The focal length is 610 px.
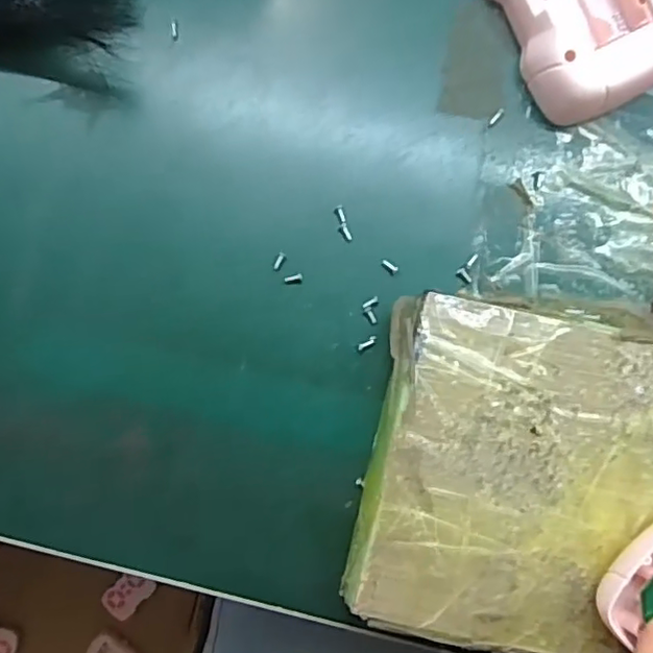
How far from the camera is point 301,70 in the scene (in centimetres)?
25.0

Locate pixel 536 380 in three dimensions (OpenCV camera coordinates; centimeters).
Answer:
(7.3, 2.0, 21.9)

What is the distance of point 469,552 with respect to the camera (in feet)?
0.695

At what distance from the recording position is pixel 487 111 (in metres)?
0.251

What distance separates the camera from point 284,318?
0.781ft

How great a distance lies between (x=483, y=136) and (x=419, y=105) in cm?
2.7

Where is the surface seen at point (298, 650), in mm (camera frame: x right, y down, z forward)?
(-16, 192, 337)

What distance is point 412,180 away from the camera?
0.246m

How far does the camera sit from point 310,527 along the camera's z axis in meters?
0.231

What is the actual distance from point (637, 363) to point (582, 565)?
7.5 centimetres

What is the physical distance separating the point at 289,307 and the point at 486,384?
79mm

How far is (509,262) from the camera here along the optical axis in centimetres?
24.7

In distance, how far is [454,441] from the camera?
215 mm

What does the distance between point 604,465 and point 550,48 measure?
0.151 m

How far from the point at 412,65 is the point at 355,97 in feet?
0.083

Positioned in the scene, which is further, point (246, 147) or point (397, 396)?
point (246, 147)

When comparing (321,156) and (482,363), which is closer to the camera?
(482,363)

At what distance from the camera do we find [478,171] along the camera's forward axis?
0.249m

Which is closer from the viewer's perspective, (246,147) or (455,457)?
(455,457)

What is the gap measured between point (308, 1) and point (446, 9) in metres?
0.054

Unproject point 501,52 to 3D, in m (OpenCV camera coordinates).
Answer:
(0.066, -0.102, 0.254)
